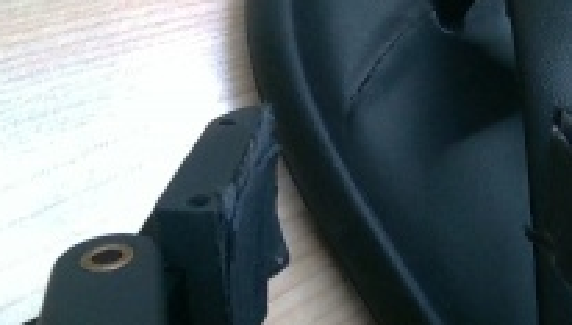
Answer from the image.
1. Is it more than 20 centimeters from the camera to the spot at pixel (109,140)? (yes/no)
no
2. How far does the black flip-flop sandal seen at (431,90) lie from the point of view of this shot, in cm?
It's 17.4 centimeters away.
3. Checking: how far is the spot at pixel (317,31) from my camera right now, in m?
Estimated at 0.164 meters.
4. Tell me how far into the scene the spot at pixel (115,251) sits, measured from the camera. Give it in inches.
The camera is 3.0 inches from the spot at pixel (115,251).
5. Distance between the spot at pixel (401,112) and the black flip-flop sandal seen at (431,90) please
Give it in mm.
Close to 14 millimeters.
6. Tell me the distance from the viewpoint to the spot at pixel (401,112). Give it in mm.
168 millimeters, roughly.
